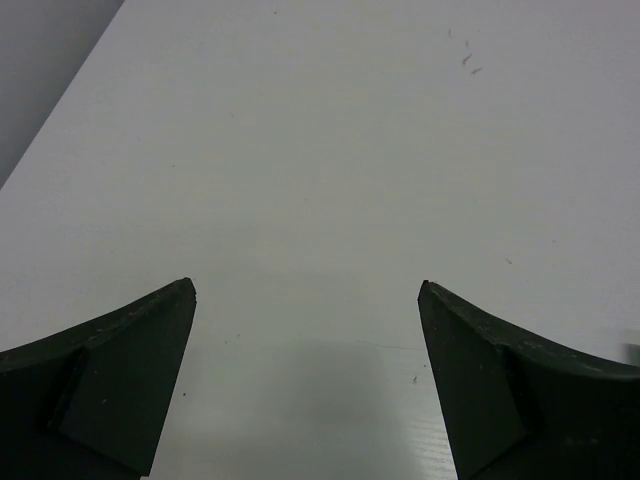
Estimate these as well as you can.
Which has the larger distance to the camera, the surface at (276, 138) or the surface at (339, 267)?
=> the surface at (276, 138)
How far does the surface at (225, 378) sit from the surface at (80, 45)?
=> 47.8 cm
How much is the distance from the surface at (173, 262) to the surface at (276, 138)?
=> 12.2 cm
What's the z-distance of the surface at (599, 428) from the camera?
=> 5.5 cm
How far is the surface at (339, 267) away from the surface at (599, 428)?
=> 18.9 cm
